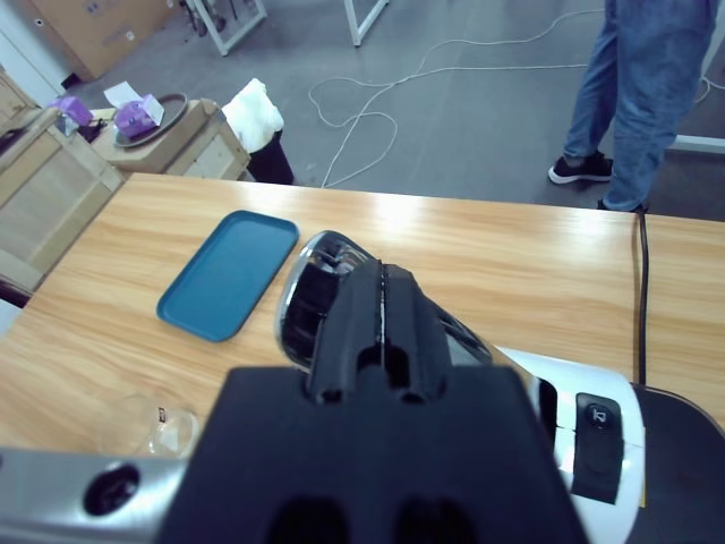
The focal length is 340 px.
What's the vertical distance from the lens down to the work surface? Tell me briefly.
The camera is 42 centimeters above the work surface.
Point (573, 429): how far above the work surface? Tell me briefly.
Point (573, 429) is 22 centimeters above the work surface.
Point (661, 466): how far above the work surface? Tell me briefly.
Point (661, 466) is 17 centimeters above the work surface.
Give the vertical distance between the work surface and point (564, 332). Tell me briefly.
Relative to the work surface, the height of point (564, 332) is 0 centimeters.
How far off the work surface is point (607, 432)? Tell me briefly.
Point (607, 432) is 22 centimeters above the work surface.
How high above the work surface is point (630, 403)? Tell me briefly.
Measured up from the work surface, point (630, 403) is at 22 centimeters.
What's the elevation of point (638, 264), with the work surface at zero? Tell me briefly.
Point (638, 264) is 0 centimeters above the work surface.
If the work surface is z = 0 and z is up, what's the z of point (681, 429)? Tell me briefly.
Point (681, 429) is 17 centimeters above the work surface.
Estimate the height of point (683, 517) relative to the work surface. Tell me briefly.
Relative to the work surface, the height of point (683, 517) is 17 centimeters.
